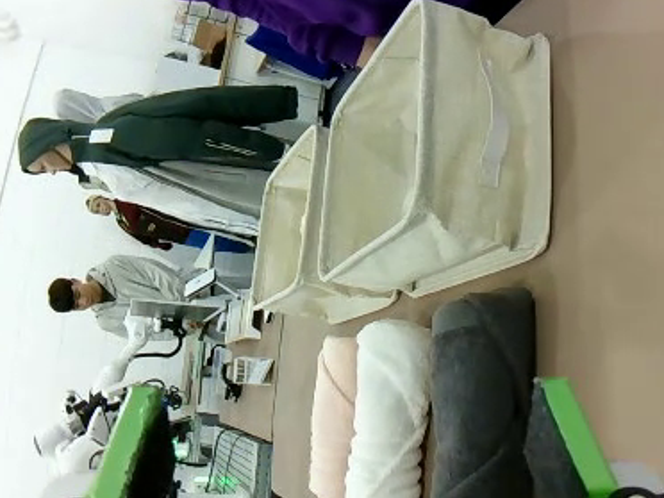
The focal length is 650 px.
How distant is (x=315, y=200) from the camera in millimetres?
793

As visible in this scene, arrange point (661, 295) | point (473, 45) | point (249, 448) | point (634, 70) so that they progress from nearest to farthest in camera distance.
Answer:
1. point (661, 295)
2. point (634, 70)
3. point (473, 45)
4. point (249, 448)

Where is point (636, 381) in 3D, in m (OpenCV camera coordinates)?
(0.207, 0.092, 0.404)

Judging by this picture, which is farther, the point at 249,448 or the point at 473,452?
the point at 249,448

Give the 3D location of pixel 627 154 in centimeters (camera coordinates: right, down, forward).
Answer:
(22.1, -7.0, 44.8)

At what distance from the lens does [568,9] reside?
54.8cm

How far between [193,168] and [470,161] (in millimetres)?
1699

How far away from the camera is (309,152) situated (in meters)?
0.92

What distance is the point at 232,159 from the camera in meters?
2.10

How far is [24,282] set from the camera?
532.5cm

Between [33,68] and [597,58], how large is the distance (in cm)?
605.7

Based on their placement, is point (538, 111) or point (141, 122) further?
point (141, 122)

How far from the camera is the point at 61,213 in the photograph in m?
5.65

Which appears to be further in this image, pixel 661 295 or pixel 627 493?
pixel 661 295

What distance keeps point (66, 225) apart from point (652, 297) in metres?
5.87

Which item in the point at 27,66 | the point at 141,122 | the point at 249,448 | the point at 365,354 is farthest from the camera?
the point at 27,66

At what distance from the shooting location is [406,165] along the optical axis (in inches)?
31.26

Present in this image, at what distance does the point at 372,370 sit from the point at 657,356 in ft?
1.11

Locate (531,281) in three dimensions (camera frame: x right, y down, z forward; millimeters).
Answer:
(173, 29, 547)

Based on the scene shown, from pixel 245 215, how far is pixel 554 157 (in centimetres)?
164.7

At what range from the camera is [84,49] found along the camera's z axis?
565.5cm

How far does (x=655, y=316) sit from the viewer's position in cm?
39.8

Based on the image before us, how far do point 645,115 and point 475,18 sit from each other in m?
0.19
